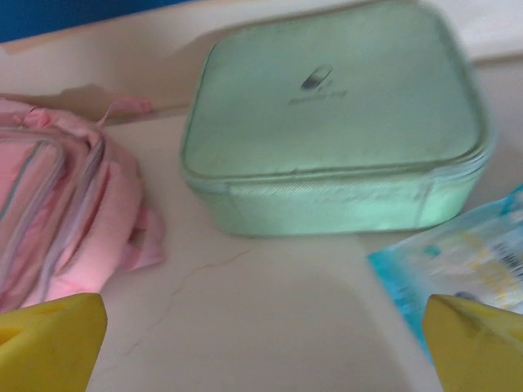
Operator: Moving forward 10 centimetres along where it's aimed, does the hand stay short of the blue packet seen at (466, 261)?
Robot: yes
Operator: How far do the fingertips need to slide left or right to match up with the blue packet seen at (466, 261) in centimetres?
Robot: 16.6 centimetres to the right
